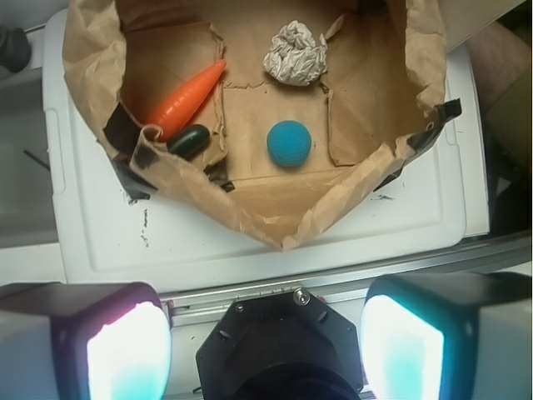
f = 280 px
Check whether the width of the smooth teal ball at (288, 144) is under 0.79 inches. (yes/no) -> No.
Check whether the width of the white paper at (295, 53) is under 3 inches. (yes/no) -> Yes.
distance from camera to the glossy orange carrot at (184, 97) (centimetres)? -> Roughly 25.0 centimetres.
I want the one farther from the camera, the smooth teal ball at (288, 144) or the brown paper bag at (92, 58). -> The smooth teal ball.
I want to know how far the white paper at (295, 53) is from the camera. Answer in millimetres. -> Roughly 234 millimetres.
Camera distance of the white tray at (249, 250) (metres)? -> Roughly 0.268 metres.
